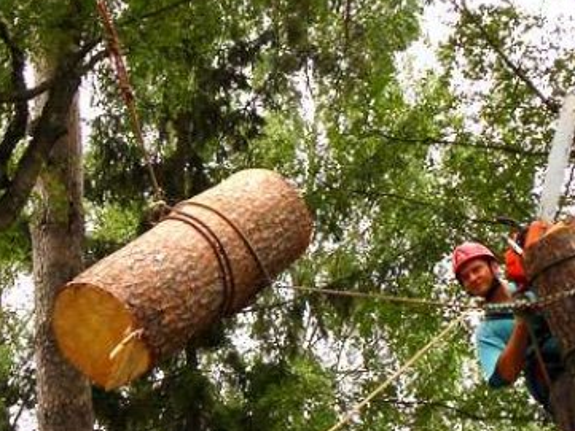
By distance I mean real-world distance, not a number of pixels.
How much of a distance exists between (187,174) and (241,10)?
5.63 ft

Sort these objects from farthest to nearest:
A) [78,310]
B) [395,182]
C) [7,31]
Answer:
[395,182] → [7,31] → [78,310]

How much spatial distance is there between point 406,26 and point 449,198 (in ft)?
5.30

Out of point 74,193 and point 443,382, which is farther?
point 443,382

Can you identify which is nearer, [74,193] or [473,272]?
[473,272]

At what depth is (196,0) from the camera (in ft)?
30.3

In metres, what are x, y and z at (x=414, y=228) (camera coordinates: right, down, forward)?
(1.11, 0.11, 10.21)

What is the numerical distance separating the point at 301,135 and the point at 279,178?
10057 millimetres

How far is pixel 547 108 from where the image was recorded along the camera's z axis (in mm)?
9484

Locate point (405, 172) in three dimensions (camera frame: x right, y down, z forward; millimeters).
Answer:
(1114, -408, 11086)

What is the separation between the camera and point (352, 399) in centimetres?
1091

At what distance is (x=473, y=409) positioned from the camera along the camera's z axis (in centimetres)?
982

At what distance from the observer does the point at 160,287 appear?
174 inches

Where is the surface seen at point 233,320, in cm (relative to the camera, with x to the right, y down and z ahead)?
(-54, 105, 1166)

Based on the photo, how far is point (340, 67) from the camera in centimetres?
1205

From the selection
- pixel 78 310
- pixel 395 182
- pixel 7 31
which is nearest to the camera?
pixel 78 310

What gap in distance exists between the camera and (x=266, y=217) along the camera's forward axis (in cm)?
498

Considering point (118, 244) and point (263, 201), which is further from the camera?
point (118, 244)

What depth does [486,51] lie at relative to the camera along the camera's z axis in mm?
9731

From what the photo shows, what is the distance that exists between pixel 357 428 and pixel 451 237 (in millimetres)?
2295

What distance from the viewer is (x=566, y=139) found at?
15.0 ft

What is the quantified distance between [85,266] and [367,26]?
3.48 metres

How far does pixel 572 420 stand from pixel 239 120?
773cm
